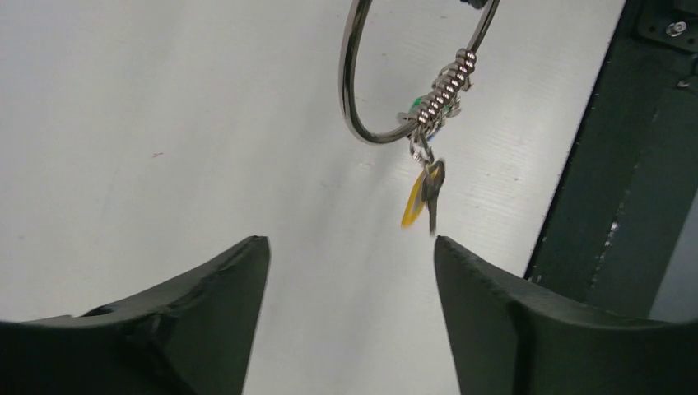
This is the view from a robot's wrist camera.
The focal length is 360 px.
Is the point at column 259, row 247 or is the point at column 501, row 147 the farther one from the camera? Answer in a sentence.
From the camera's viewpoint, the farther of the point at column 259, row 247 and the point at column 501, row 147 is the point at column 501, row 147.

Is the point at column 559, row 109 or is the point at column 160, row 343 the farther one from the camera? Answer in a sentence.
From the camera's viewpoint, the farther of the point at column 559, row 109 and the point at column 160, row 343 is the point at column 559, row 109.

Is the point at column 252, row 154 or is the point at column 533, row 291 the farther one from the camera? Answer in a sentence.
From the camera's viewpoint, the farther of the point at column 252, row 154 and the point at column 533, row 291 is the point at column 252, row 154.

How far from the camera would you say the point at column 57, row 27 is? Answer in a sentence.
The z-distance from the camera to the point at column 57, row 27 is 38.6 centimeters.

